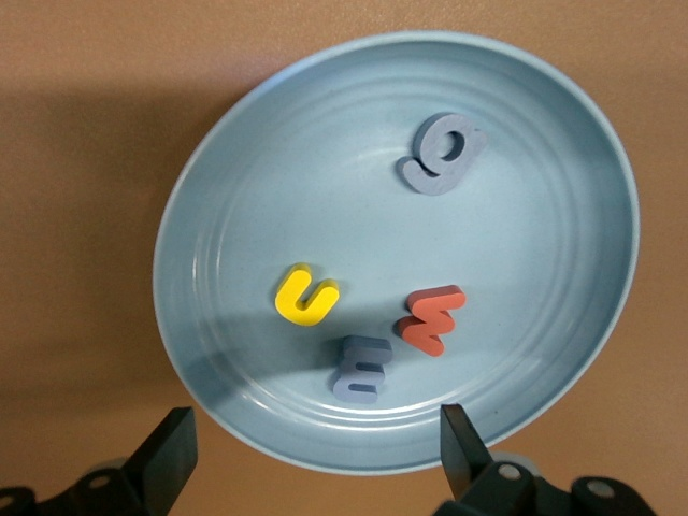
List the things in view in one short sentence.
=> A plate holding four small letter- or number-shaped pieces sits on a brown surface, with two black gripper fingers at the bottom edge.
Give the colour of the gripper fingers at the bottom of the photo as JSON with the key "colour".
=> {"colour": "black"}
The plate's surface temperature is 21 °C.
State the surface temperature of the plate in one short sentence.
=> The plate's surface temperature is 21 °C.
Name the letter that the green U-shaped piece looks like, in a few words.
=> It looks like a U, but it's yellow.
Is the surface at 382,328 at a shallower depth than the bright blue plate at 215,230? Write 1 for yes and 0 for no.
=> 0
